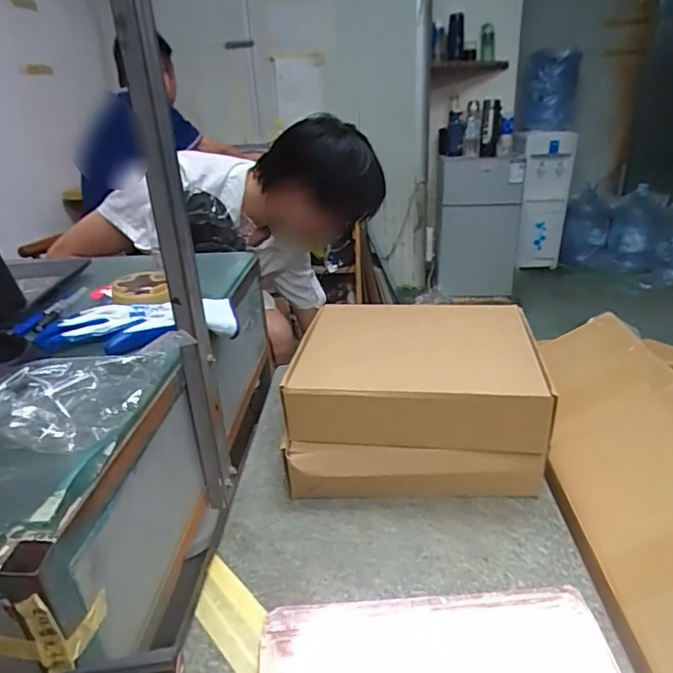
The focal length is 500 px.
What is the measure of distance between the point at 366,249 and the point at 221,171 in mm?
1122

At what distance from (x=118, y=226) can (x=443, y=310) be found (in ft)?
2.137

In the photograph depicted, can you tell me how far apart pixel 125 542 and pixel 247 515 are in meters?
0.182

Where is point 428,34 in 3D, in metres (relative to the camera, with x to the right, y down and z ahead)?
(0.401, -1.322, 2.212)

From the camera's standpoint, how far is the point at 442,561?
0.567 meters

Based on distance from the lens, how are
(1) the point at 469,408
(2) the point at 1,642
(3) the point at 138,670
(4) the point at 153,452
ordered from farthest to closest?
(1) the point at 469,408, (4) the point at 153,452, (2) the point at 1,642, (3) the point at 138,670

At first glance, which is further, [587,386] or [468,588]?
[587,386]

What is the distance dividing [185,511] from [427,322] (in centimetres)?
47.0

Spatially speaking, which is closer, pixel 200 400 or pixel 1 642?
pixel 1 642

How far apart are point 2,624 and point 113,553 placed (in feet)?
0.579

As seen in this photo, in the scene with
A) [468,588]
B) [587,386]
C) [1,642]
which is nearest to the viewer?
[1,642]

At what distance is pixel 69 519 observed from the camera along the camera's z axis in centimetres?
33.6

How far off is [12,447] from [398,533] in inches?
16.49

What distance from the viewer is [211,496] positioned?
0.606 metres

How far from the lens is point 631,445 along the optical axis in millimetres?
658

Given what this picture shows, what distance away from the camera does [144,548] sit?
1.648 ft

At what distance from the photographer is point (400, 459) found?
631 millimetres

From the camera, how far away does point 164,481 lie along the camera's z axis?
19.59 inches

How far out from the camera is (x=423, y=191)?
7.906ft

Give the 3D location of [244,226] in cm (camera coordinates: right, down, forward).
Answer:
(-19.2, -23.2, 106.1)

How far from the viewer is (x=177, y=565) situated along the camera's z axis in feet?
1.696

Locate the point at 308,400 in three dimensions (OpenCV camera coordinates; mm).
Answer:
(-35, 79, 629)

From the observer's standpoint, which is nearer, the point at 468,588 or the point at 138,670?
the point at 138,670
